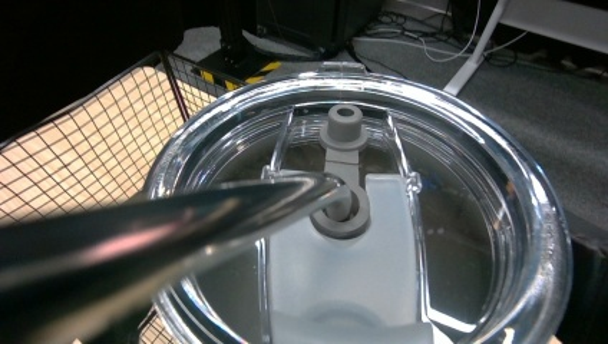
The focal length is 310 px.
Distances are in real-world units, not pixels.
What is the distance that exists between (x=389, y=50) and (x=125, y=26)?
1295mm

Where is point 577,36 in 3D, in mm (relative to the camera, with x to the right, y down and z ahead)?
(1209, -598, 1370)

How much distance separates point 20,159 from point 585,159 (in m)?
1.770

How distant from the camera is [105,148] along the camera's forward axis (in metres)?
0.435

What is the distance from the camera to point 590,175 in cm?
122.8

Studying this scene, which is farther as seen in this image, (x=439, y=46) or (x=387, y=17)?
(x=387, y=17)

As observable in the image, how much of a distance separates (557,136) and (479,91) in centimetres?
39.2

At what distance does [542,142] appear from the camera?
1332mm

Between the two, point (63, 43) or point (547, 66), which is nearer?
point (63, 43)

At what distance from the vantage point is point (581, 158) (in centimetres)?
128.4

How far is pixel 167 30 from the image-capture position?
1.367m

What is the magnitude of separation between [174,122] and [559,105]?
5.831ft

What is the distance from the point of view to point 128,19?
3.872ft

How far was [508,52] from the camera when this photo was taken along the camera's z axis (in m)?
1.755

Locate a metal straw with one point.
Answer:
(165, 221)

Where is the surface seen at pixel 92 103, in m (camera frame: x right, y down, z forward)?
(-0.337, -0.108, 0.494)

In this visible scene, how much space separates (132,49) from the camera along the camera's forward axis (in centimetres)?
124.5
